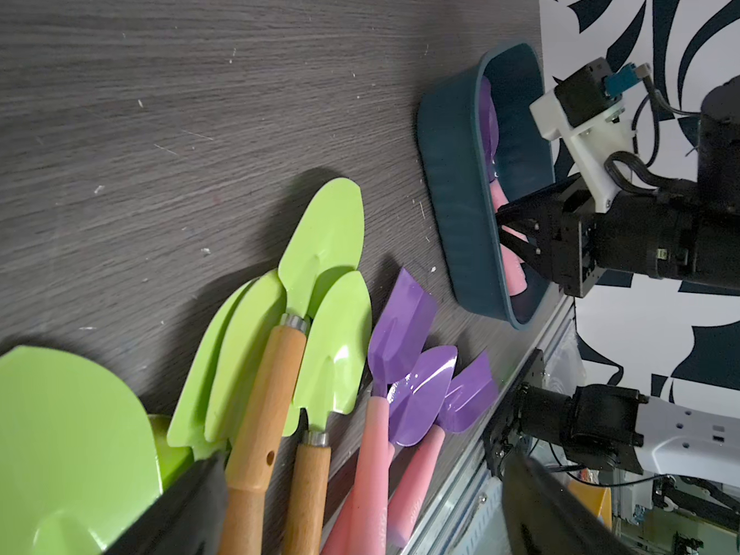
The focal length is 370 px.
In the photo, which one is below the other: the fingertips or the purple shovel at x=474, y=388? In the photo, the fingertips are below the purple shovel at x=474, y=388.
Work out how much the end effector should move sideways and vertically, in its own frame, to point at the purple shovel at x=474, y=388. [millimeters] The sideways and vertical offset from the gripper's axis to the purple shovel at x=474, y=388 is 127 millimeters right and 195 millimeters down.
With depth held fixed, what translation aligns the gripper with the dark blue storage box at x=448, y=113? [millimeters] About 73 millimeters right and 61 millimeters up.
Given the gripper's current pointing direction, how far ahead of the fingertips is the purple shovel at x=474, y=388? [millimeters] Approximately 238 millimeters.
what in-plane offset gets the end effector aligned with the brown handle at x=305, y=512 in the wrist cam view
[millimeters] 30 millimeters left and 130 millimeters down in the gripper's frame.
